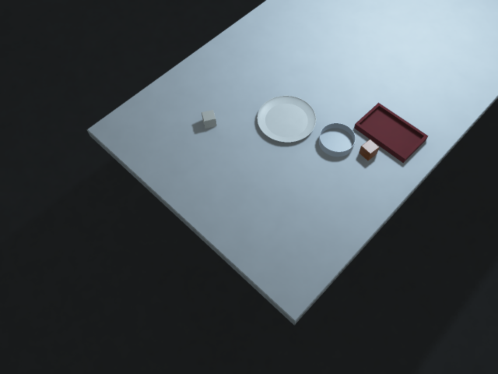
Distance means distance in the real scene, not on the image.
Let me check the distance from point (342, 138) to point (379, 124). Roughly 10.2 cm
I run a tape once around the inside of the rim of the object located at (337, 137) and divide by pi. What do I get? Roughly 8.5 cm
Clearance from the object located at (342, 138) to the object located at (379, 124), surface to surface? Roughly 2.1 cm
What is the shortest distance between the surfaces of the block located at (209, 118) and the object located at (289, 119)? Roughly 10.4 cm
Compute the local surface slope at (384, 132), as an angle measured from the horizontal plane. Roughly 0°
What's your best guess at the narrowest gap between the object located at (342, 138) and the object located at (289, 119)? Roughly 2.1 cm
